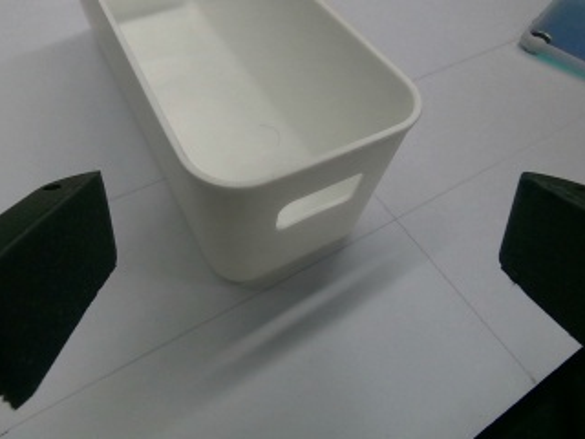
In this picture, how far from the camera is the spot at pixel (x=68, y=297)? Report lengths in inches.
It's roughly 2.8 inches from the lens.
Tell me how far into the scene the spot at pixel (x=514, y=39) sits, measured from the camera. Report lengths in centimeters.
It's 35.3 centimeters away.
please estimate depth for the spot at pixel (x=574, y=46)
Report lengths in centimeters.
Approximately 35.0 centimeters.
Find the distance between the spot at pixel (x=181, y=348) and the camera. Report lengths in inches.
Somewhere near 7.4 inches.
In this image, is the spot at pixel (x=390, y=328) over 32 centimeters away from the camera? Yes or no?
no
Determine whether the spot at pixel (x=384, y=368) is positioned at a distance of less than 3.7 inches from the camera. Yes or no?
no
